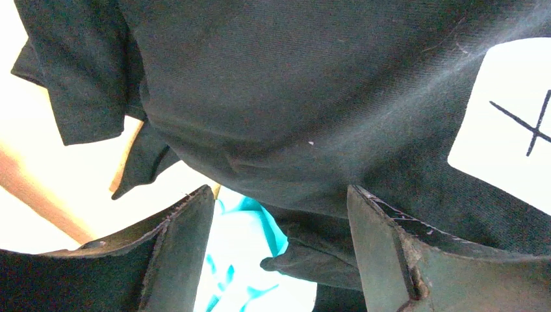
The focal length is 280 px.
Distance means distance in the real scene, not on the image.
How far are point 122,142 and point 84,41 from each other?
0.08 meters

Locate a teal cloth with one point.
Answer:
(241, 247)

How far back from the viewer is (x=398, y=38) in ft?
0.34

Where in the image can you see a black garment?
[292, 97]

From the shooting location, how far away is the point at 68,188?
0.20 metres

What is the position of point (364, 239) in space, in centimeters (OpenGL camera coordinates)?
(3.6, -3.5, -11.8)

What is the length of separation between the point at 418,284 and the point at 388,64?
7.8 centimetres

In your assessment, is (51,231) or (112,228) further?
(112,228)

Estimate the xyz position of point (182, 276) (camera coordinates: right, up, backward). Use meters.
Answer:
(-0.035, -0.043, -0.100)

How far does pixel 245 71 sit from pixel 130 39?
0.478ft

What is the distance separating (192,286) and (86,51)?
0.575 ft

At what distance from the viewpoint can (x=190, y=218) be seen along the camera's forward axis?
4.26 inches

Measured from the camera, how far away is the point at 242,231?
25.5 cm

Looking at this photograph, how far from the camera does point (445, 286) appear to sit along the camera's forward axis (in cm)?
6.3

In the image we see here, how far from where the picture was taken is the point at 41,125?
0.19 metres

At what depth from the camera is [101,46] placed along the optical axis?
197mm

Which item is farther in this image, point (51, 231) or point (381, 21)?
point (51, 231)

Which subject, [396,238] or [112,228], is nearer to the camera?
[396,238]

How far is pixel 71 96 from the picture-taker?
182mm
